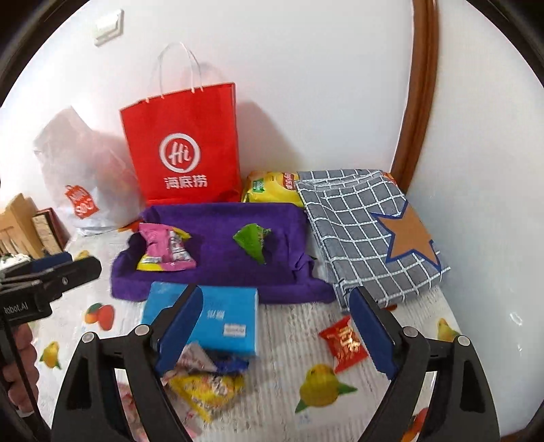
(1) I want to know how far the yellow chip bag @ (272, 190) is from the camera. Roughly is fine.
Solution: 46cm
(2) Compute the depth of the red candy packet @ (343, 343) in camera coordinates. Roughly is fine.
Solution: 24cm
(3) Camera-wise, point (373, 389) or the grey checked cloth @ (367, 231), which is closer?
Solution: Point (373, 389)
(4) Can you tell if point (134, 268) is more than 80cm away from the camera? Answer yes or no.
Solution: No
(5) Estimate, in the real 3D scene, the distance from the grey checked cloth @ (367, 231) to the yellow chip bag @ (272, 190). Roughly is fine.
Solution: 22cm
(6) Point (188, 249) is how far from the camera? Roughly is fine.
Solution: 38cm
